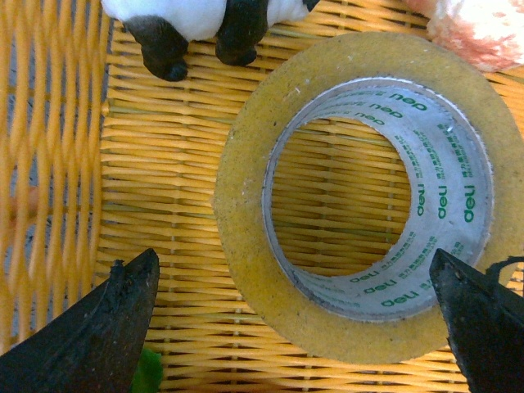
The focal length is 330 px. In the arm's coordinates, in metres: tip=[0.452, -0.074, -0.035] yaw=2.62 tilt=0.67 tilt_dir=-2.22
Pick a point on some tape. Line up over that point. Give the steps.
Tape: at (243, 209)
Where the gripper would land: (292, 260)
Gap right in the image ≈ -0.016 m
Gap up in the image ≈ 0.015 m
Image right, in the arm's axes = (cos(yaw), sin(yaw)) = (cos(2.62), sin(2.62)) = (-0.867, 0.498)
Image up, in the arm's axes = (-sin(yaw), cos(yaw)) = (-0.498, -0.867)
Move = gap right × image right + gap up × image up = -0.016 × (-0.867, 0.498) + 0.015 × (-0.498, -0.867) = (0.006, -0.021) m
New position = tip + move = (0.452, -0.074) + (0.006, -0.021) = (0.458, -0.095) m
Length of the move = √(0.006² + (-0.021)²) = 0.022 m
Lined up already (within 0.02 m)? 0.022 ≥ 0.02, so no
